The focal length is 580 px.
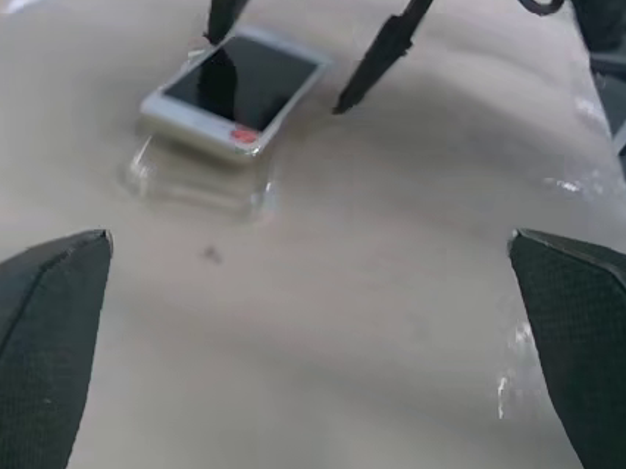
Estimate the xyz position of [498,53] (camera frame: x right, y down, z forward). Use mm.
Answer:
(140, -137, 448)

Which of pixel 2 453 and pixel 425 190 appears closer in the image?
pixel 2 453

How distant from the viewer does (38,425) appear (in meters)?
0.067

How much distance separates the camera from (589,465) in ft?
0.263

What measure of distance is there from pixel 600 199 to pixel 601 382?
0.889ft

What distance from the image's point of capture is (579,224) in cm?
29.5

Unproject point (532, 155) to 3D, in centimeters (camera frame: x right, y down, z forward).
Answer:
(12.3, -4.5, 33.7)

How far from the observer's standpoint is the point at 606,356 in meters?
0.077

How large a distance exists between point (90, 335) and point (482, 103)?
33.3cm

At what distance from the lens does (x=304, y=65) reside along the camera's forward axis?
1.013ft

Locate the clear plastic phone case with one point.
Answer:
(190,172)

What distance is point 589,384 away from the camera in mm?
81

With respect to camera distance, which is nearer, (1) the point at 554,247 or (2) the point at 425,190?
(1) the point at 554,247

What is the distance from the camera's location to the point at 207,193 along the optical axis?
0.769ft

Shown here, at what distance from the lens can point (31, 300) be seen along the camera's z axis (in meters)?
0.066

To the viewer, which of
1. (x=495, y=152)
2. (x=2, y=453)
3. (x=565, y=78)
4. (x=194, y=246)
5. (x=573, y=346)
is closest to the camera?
(x=2, y=453)

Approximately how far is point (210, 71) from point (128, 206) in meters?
0.098
